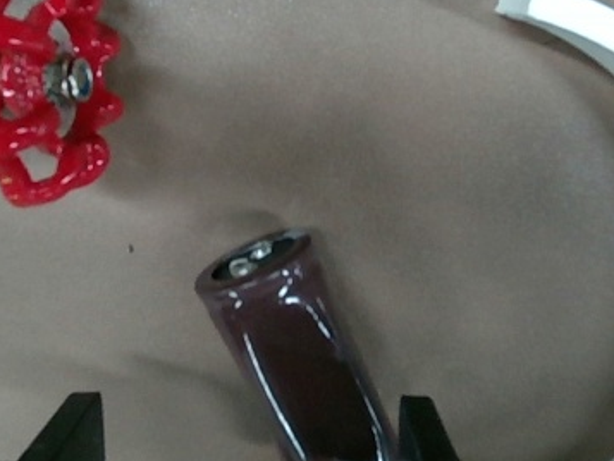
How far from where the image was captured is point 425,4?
154 millimetres

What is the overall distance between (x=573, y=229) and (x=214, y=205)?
9.1 cm

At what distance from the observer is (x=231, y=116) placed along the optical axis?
16.0cm

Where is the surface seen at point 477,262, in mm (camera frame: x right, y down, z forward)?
(44, 8, 173)

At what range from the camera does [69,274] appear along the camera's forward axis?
170 millimetres

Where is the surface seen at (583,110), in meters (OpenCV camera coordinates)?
(0.068, -0.029, 0.163)

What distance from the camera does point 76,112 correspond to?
13.7 centimetres

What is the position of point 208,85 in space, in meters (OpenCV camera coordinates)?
(-0.024, -0.035, 0.158)

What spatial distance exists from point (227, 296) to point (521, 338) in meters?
0.081

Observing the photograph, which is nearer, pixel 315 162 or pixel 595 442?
pixel 315 162

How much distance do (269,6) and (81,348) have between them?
0.330 ft

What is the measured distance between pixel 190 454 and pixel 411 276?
0.079 metres

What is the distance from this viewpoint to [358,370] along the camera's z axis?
16.2 centimetres

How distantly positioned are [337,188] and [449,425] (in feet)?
0.242

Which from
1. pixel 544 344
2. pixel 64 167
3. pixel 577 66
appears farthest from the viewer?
pixel 544 344

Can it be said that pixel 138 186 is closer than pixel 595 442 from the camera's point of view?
Yes

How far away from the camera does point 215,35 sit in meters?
0.155

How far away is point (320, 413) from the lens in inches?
6.33

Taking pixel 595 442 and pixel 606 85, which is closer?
pixel 606 85

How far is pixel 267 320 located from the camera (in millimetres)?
153

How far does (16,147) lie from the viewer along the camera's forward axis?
11.4 cm

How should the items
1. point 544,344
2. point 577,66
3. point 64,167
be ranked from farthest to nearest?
point 544,344 → point 577,66 → point 64,167

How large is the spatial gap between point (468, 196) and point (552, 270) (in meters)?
0.030
